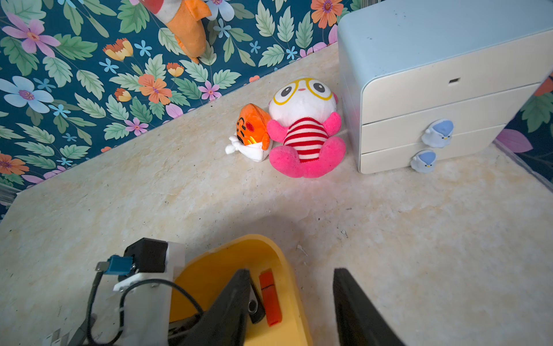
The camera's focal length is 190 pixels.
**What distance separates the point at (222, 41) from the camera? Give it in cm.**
The camera is separated from the point at (222, 41) by 48.5 cm.

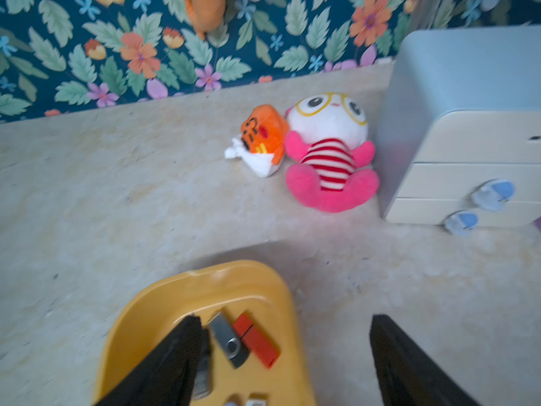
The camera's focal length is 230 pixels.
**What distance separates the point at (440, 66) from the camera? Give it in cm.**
The camera is separated from the point at (440, 66) by 19.5 cm.

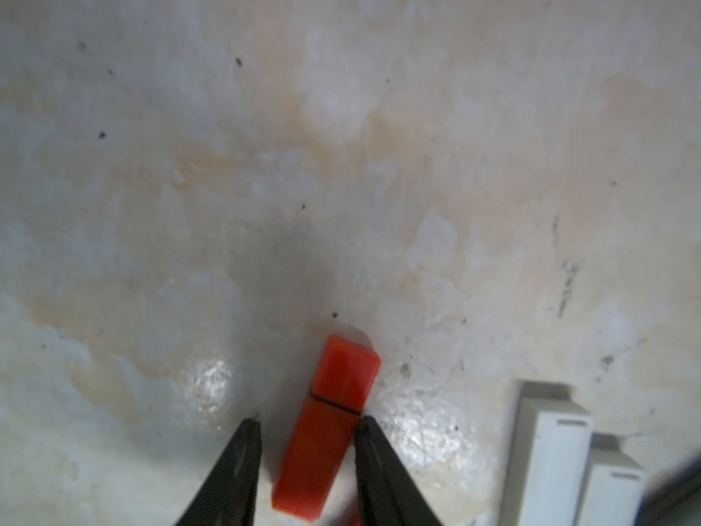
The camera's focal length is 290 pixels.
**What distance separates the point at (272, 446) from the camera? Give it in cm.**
The camera is separated from the point at (272, 446) by 9.3 cm.

